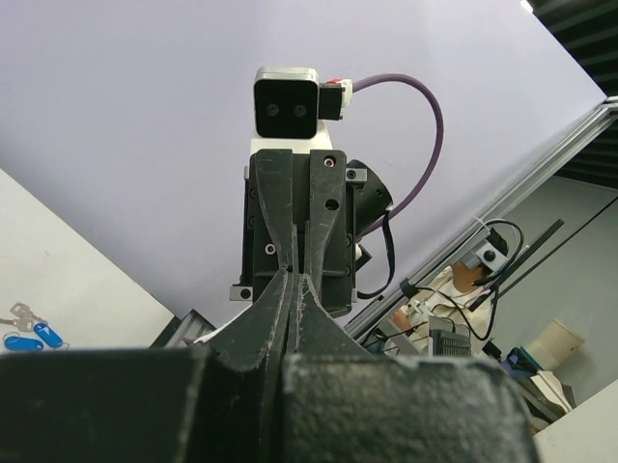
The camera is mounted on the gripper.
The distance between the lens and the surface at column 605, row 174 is 358.4 centimetres.
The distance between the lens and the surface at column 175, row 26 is 72.1 centimetres.
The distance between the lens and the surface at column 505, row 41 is 70.3 centimetres.
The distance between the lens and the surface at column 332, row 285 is 22.4 centimetres.
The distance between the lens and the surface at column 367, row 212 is 31.8 centimetres.
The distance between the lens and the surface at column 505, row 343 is 306.3 centimetres.
